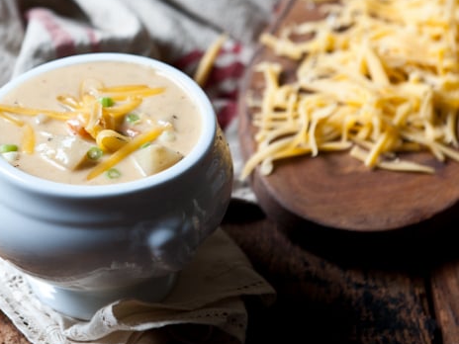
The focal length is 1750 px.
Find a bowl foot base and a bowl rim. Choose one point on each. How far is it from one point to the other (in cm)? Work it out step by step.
Bowl foot base: pixel (99, 298), depth ≈ 84.3 cm
Bowl rim: pixel (97, 189), depth ≈ 77.8 cm
Difference in the image plane ≈ 5.9 cm
Depth difference = 84.3 - 77.8 = 6.5 cm
Distance = sqrt(difference in the image plane^2 + depth difference^2) = sqrt(5.9^2 + 6.5^2) = 8.8 cm
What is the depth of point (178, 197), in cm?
79.5
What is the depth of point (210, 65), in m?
1.042
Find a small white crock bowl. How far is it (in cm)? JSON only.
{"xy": [100, 218], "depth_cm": 78.3}
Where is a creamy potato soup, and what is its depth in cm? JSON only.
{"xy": [94, 123], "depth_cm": 81.0}
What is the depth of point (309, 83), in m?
0.977
